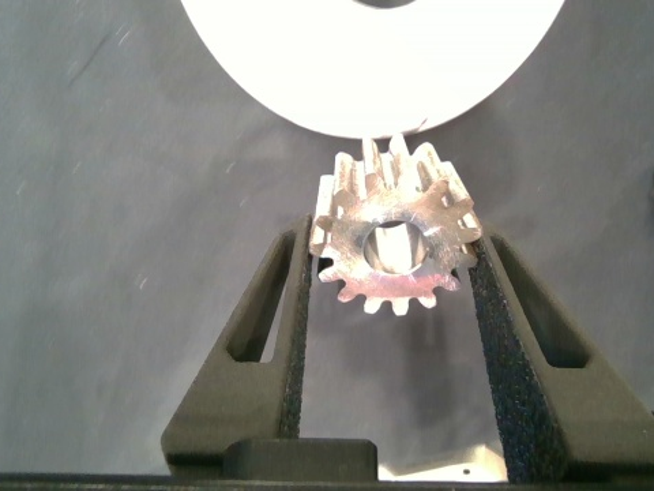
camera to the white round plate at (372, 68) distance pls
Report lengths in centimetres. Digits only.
15.7
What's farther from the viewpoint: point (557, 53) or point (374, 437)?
point (374, 437)
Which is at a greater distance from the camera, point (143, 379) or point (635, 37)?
point (143, 379)
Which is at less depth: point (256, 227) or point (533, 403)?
point (533, 403)
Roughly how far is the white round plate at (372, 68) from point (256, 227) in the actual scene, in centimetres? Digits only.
8.2
